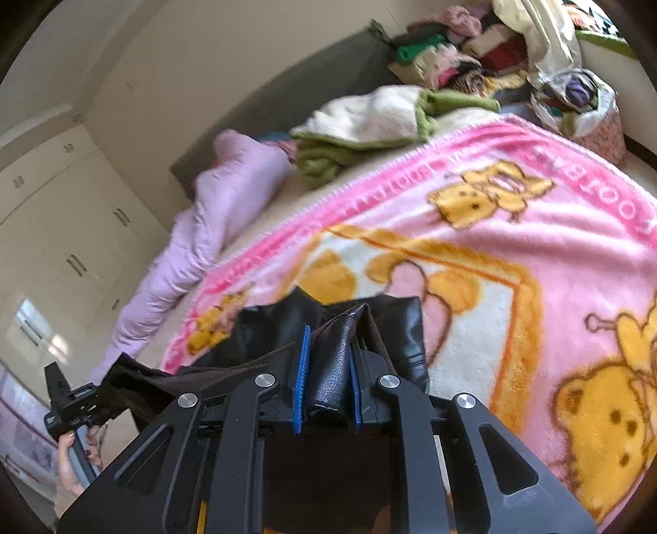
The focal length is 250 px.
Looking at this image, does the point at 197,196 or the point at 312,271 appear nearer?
the point at 312,271

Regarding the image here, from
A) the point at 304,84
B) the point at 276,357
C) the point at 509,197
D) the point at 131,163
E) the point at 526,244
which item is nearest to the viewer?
the point at 276,357

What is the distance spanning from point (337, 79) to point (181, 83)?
140.0 centimetres

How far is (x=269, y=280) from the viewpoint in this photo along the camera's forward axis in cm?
50.9

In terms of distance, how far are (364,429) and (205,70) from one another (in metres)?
2.446

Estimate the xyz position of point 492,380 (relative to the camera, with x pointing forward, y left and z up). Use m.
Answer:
(0.168, -0.144, -0.096)

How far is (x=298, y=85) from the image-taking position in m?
1.455

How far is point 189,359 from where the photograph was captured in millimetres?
483

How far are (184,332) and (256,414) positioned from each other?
24.89 inches

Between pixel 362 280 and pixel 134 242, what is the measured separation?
269.4 centimetres

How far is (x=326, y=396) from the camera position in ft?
0.264

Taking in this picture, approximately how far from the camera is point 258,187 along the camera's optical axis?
3.141 feet

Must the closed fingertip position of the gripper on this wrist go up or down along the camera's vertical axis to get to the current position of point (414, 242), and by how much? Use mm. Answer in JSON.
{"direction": "up", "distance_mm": 74}

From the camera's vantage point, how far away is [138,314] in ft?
2.466

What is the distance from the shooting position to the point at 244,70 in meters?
1.487

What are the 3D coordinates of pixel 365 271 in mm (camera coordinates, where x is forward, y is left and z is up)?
(371, -56, -2)

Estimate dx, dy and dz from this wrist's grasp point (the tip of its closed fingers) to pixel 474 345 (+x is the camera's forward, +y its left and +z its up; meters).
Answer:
(0.073, -0.139, -0.036)

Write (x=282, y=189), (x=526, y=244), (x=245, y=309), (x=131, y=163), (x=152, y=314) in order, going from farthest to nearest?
(x=131, y=163), (x=282, y=189), (x=152, y=314), (x=245, y=309), (x=526, y=244)

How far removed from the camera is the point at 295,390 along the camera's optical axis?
0.075 metres

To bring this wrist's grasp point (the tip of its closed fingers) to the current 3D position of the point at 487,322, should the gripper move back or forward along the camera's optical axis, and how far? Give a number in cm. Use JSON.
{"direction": "forward", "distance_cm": 7.9}

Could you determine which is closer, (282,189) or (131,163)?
(282,189)

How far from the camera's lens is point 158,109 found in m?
1.616

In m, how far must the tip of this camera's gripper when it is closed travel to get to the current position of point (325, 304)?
0.235

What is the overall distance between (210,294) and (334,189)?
1.508 ft

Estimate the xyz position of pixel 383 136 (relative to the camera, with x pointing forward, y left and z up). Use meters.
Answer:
(0.673, -0.170, 0.399)

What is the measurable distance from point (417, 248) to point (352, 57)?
175.0cm

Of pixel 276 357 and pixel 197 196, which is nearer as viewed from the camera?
pixel 276 357
